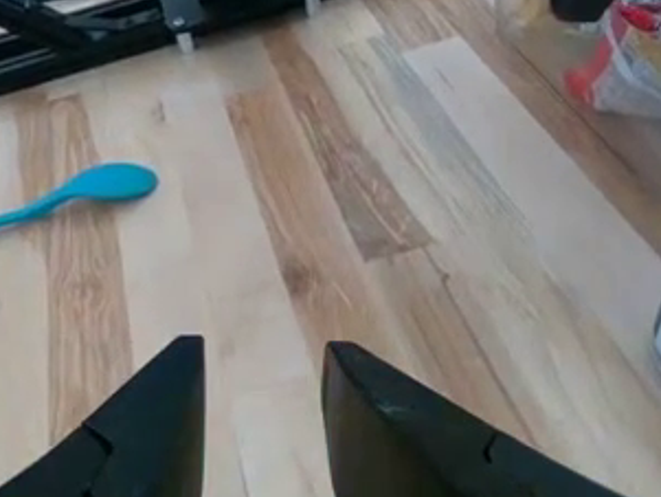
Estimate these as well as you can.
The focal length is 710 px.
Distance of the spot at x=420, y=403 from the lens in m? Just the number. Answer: 0.084
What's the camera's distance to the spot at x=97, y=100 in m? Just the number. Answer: 0.537
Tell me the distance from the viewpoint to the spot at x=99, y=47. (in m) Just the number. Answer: 0.563
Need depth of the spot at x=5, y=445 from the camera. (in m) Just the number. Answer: 0.329
